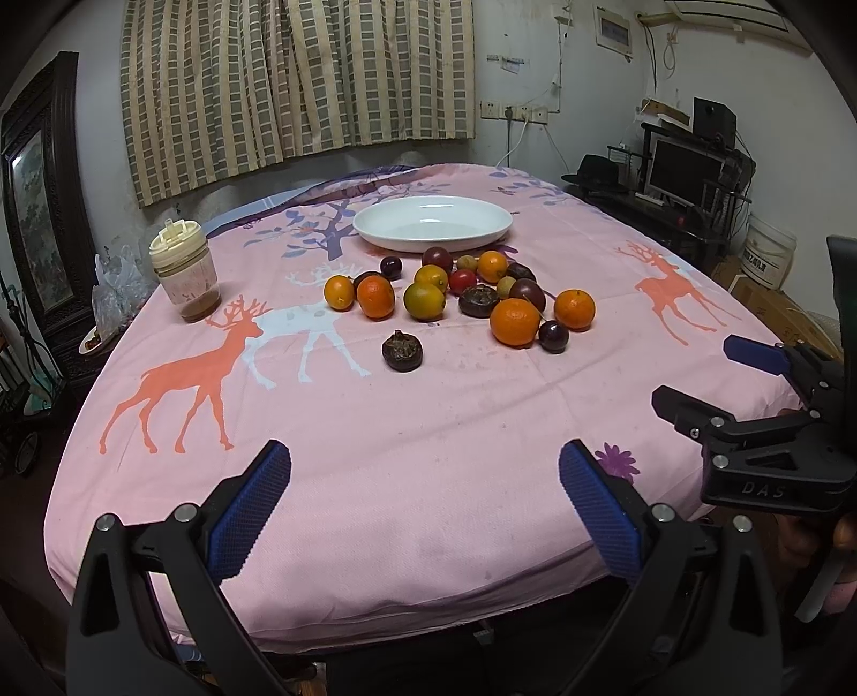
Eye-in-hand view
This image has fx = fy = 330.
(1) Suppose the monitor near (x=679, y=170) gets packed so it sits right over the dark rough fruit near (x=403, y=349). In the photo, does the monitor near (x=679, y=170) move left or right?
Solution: Left.
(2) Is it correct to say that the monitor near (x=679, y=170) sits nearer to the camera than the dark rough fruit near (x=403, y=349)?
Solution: No.
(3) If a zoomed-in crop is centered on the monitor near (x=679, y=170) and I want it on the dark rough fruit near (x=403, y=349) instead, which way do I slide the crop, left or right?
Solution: Left.
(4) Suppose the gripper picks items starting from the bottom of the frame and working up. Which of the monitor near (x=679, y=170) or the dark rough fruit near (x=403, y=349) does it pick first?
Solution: The dark rough fruit.
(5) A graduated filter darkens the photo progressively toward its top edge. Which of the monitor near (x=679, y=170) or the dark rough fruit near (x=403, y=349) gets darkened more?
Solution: The monitor.
